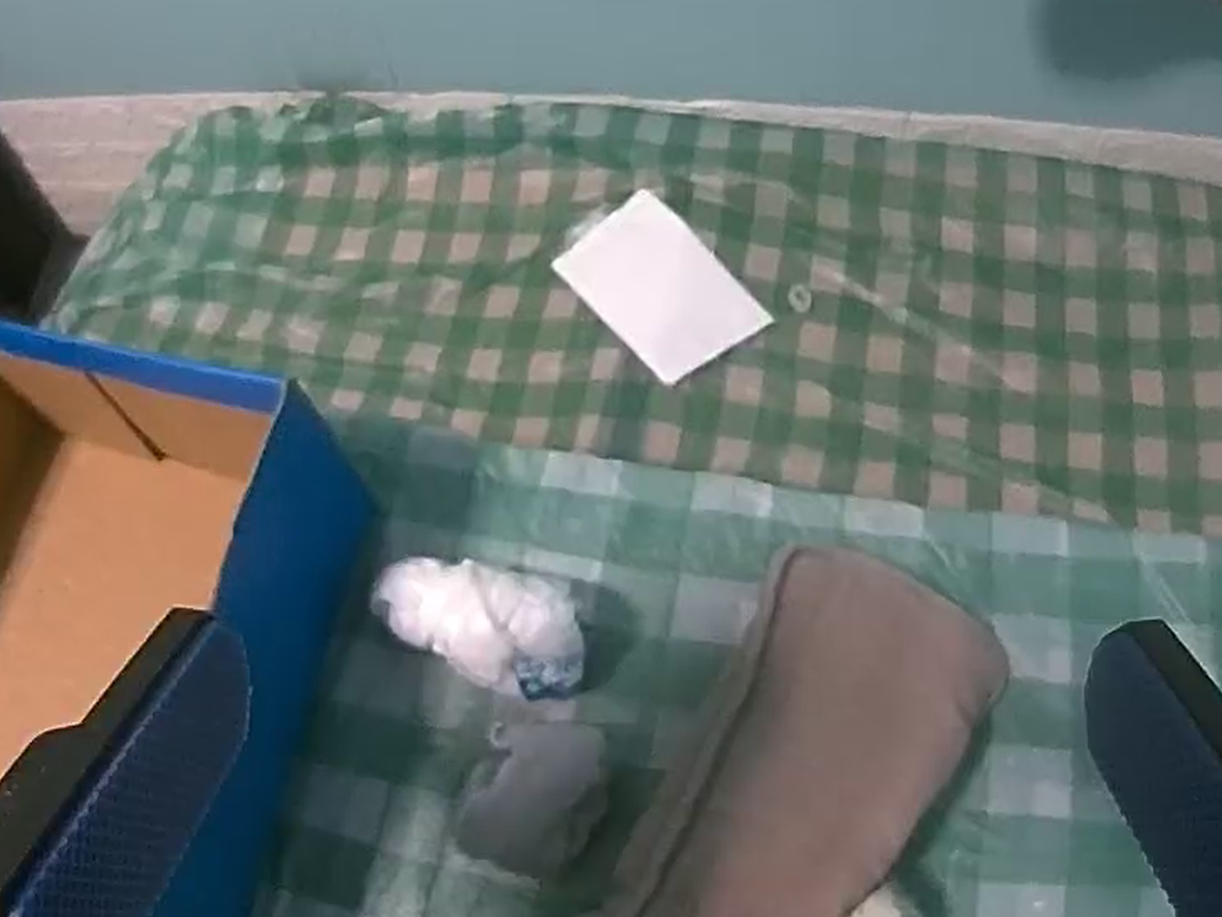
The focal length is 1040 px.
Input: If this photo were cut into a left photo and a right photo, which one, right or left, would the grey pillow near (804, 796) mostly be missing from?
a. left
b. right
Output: a
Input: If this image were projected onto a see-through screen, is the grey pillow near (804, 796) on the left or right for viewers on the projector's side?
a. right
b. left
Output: a
